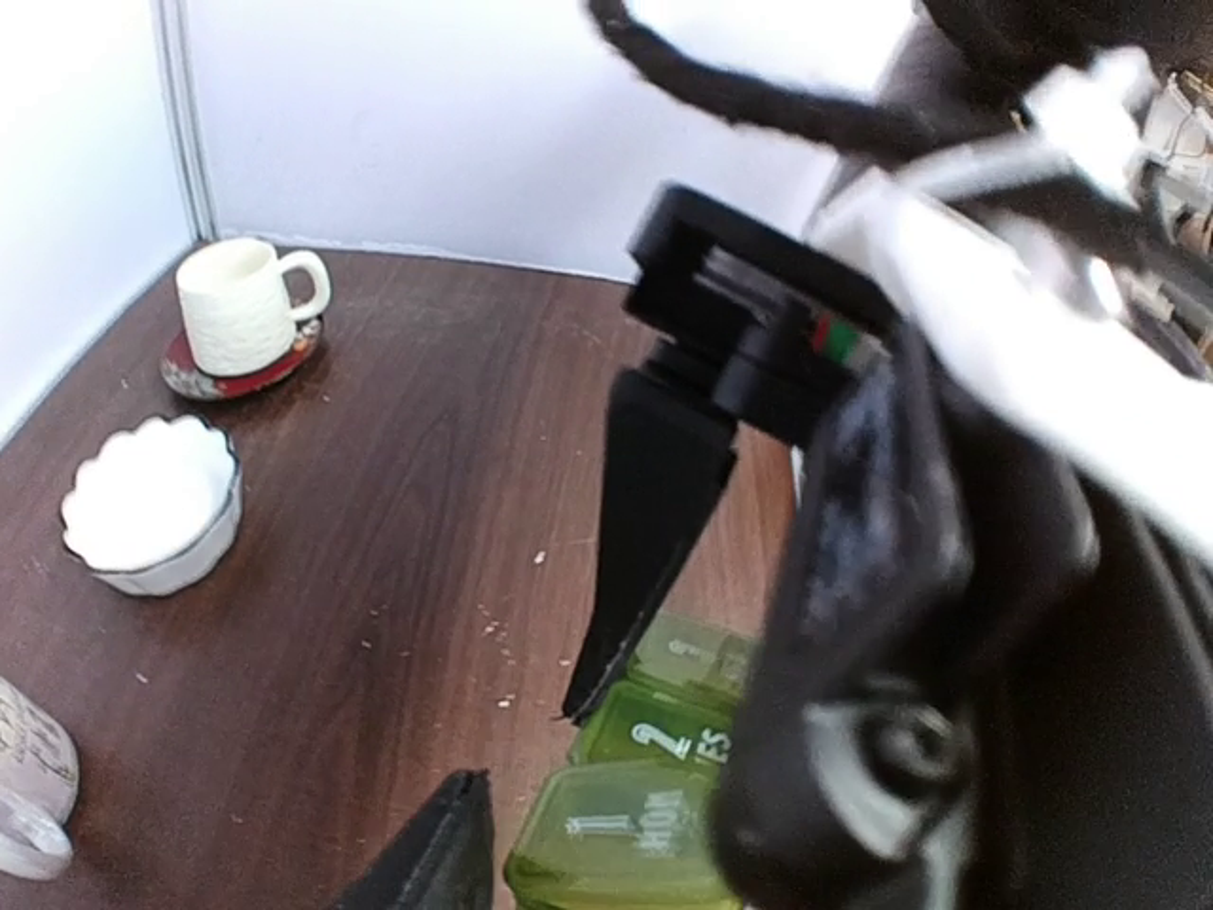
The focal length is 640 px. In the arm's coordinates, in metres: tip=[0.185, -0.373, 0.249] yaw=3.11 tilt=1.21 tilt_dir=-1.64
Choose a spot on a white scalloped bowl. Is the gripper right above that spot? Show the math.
White scalloped bowl: at (148, 512)
Spot straight below the gripper: (625, 816)
Offset right in the image ≈ -0.322 m
Offset up in the image ≈ 0.209 m
Image right, in the arm's axes = (cos(yaw), sin(yaw)) = (cos(3.11), sin(3.11)) = (-1.000, 0.032)
Image up, in the arm's axes = (-sin(yaw), cos(yaw)) = (-0.032, -1.000)
Move = offset right * image right + offset up * image up = -0.322 * (-1.000, 0.032) + 0.209 * (-0.032, -1.000) = (0.315, -0.219) m
New position = tip + move = (0.185, -0.373) + (0.315, -0.219) = (0.500, -0.592) m
Length of the move = sqrt(0.315^2 + (-0.219)^2) = 0.384 m
Lined up (within 0.02 m)? 0.384 >= 0.02, so no
